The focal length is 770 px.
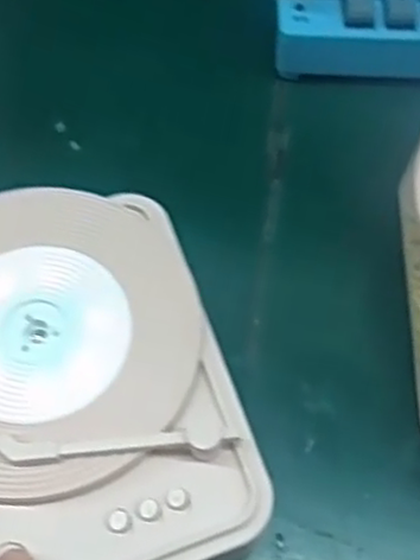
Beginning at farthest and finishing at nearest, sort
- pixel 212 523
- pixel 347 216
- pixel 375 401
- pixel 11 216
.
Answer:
pixel 347 216 > pixel 375 401 > pixel 11 216 > pixel 212 523

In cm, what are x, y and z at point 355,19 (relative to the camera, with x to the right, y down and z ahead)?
(6.2, -11.0, 32.6)

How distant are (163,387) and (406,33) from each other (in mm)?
192

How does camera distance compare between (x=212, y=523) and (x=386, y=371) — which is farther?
(x=386, y=371)

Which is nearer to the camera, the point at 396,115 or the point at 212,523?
the point at 212,523

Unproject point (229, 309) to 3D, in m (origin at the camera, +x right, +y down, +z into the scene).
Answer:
(0.008, 0.011, 0.301)

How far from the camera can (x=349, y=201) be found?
0.321m

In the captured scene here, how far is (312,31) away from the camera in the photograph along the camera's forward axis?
32.7 centimetres

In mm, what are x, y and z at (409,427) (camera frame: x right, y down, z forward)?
(74, 55, 279)

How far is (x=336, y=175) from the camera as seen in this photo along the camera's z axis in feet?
1.072

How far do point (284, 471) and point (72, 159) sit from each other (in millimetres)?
158

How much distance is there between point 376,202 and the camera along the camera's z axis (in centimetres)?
31.9

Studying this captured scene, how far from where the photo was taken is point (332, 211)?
31.9cm

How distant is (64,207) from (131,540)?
0.110 m

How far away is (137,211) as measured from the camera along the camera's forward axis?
26.6 centimetres

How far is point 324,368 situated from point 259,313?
33 millimetres

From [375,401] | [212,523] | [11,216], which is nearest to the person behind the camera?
[212,523]

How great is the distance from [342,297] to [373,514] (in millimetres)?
84

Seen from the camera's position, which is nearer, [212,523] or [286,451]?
[212,523]

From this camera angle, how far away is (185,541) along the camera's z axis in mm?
224

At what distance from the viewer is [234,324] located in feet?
0.979

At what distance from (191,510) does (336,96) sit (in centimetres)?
20.2

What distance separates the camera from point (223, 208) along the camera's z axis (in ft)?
1.054
